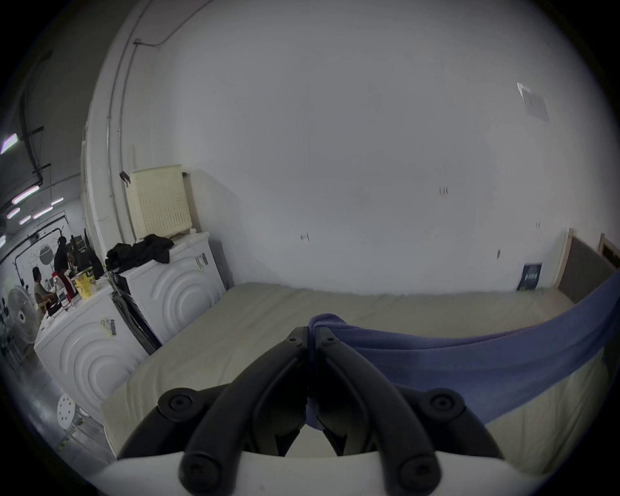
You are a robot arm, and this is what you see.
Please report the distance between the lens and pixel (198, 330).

Pixel (198, 330) sits about 67.0 cm away.

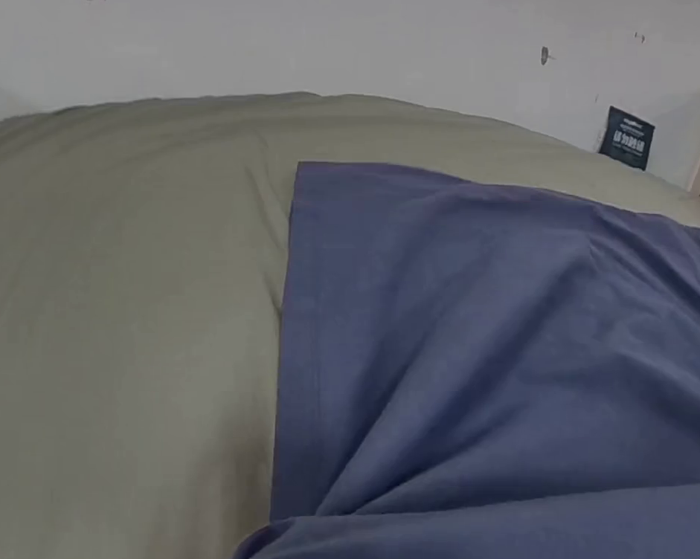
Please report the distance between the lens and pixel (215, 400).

Pixel (215, 400) sits about 19.2 cm away.

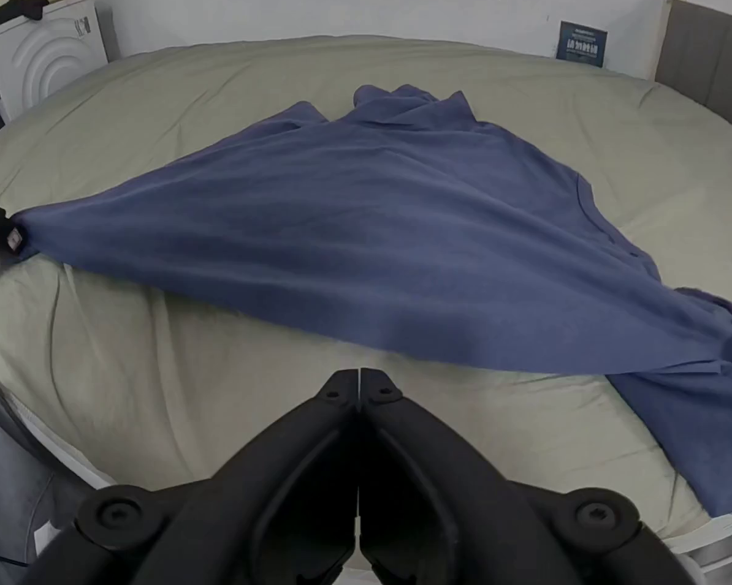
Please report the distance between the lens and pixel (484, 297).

Pixel (484, 297) sits about 23.2 cm away.

